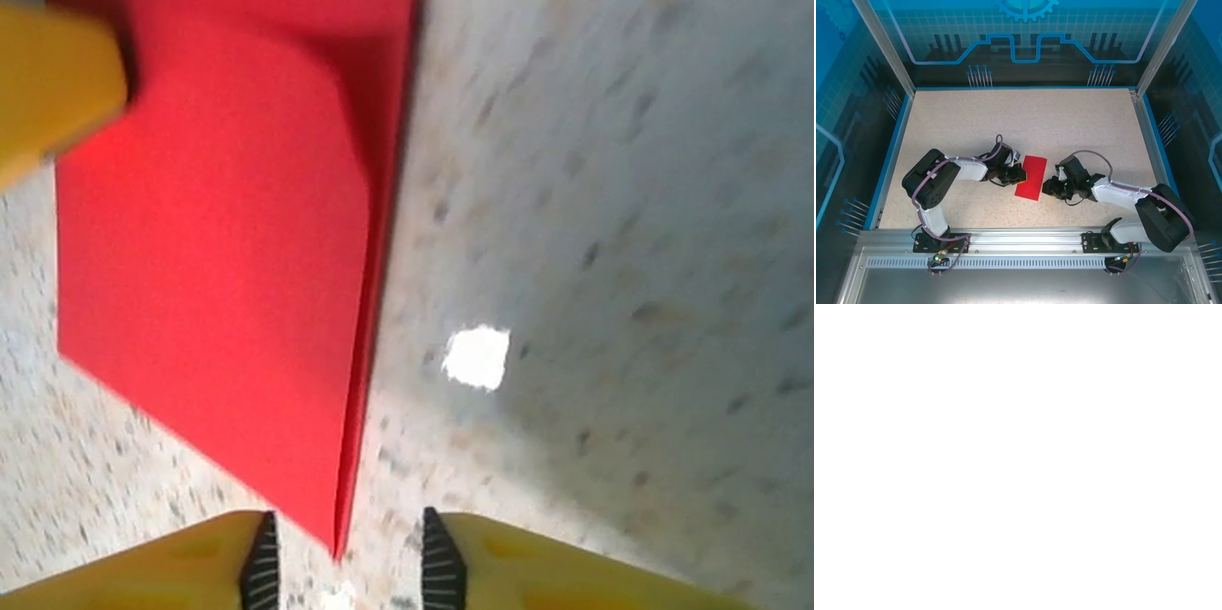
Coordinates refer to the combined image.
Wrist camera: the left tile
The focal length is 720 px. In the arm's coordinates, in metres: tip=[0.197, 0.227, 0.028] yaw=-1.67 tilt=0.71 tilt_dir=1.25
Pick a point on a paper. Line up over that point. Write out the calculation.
Paper: at (230, 238)
Going straight down, the gripper lands at: (455, 464)
Offset right in the picture: about -0.048 m
Offset up in the picture: about 0.028 m
Picture right, in the arm's axes = (cos(yaw), sin(yaw)) = (cos(-1.67), sin(-1.67)) = (-0.099, -0.995)
Picture up, in the arm's axes = (-sin(yaw), cos(yaw)) = (0.995, -0.099)
Move = offset right * picture right + offset up * picture up = -0.048 * (-0.099, -0.995) + 0.028 * (0.995, -0.099) = (0.033, 0.045) m
Target = tip + move = (0.197, 0.227) + (0.033, 0.045) = (0.230, 0.272) m
Distance to move = sqrt(0.033^2 + 0.045^2) = 0.056 m
Lined up to begin with (within 0.02 m)? 0.056 >= 0.02, so no
